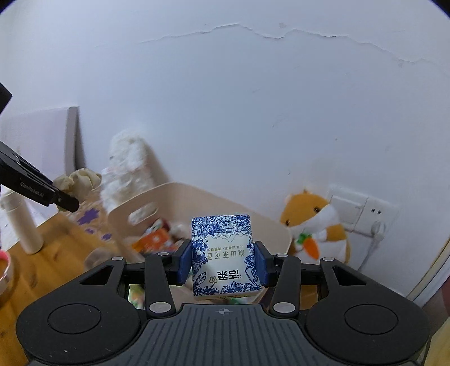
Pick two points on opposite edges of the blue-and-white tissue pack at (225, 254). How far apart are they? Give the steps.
Actual size ≈ 5.0 cm
Edges: (224, 215), (227, 297)
Apparent size = sqrt((227 - 224)^2 + (297 - 215)^2) = 82 px
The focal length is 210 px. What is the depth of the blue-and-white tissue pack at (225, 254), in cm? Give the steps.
Depth = focal length * actual size / apparent size = 210 * 5.0 / 82 = 12.8 cm
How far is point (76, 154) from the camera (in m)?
0.667
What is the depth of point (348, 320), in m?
0.047
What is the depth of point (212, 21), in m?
0.308
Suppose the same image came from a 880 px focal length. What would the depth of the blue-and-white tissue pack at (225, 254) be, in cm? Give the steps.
Depth = focal length * actual size / apparent size = 880 * 5.0 / 82 = 53.7 cm
